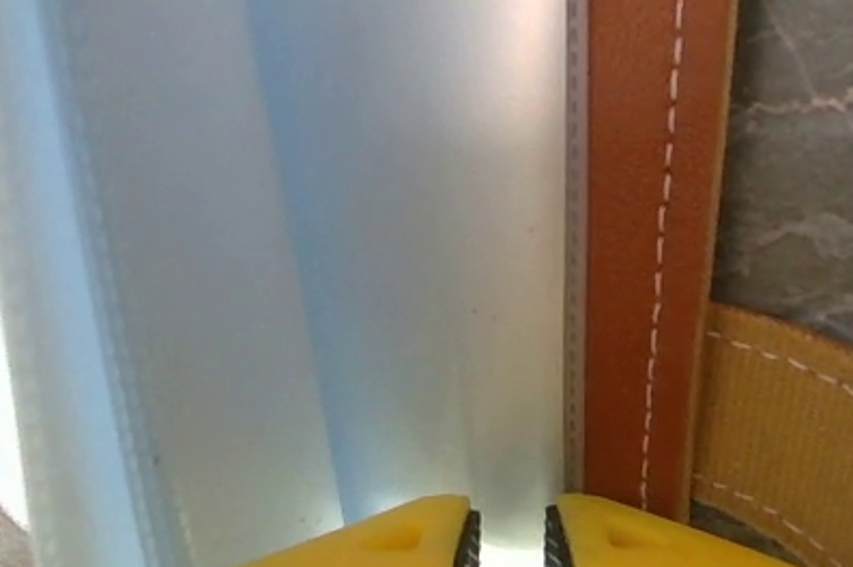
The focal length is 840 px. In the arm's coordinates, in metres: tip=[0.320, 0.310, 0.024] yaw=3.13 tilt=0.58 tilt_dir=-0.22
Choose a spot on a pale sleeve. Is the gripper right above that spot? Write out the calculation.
Pale sleeve: pixel (377, 157)
Going straight down, the gripper lands at: (526, 519)
Offset right in the image ≈ -0.018 m
Offset up in the image ≈ 0.040 m
Image right, in the arm's axes = (cos(yaw), sin(yaw)) = (cos(3.13), sin(3.13)) = (-1.000, 0.012)
Image up, in the arm's axes = (-sin(yaw), cos(yaw)) = (-0.012, -1.000)
Move = offset right · image right + offset up · image up = -0.018 · (-1.000, 0.012) + 0.040 · (-0.012, -1.000) = (0.018, -0.040) m
Goal = tip + move = (0.320, 0.310) + (0.018, -0.040) = (0.338, 0.270) m
Length of the move = √(0.018² + (-0.040)²) = 0.044 m
Lined up (within 0.02 m)? 0.044 ≥ 0.02, so no
